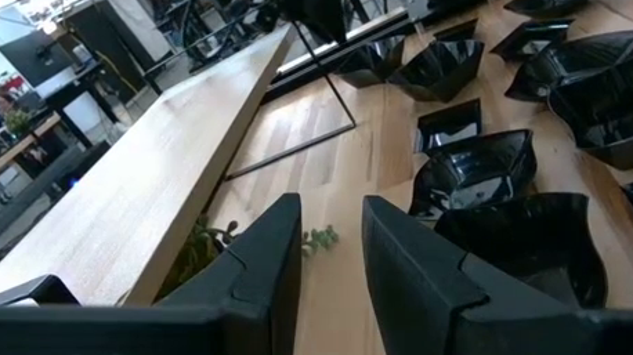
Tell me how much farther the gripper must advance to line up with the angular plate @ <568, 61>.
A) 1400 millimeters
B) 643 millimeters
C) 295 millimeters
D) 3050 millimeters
C
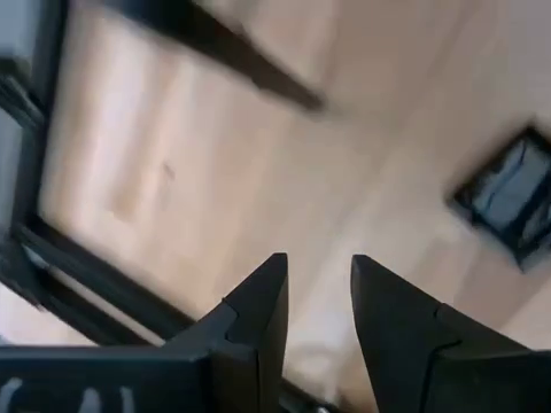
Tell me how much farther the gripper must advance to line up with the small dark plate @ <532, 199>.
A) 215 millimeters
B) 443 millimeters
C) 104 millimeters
C
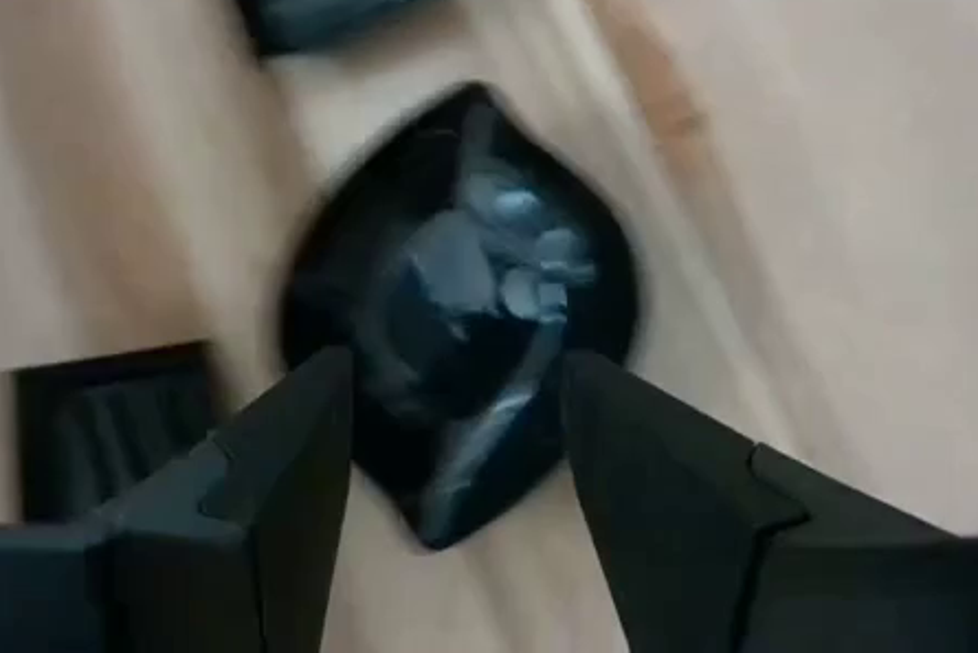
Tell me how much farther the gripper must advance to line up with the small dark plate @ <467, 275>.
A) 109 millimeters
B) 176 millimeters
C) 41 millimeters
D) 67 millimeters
D
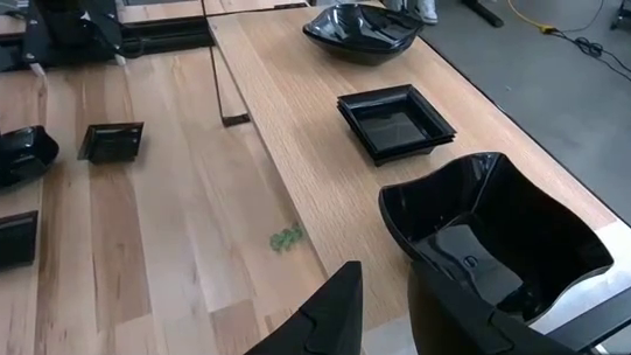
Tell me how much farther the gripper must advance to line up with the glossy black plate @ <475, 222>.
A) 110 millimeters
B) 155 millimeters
A
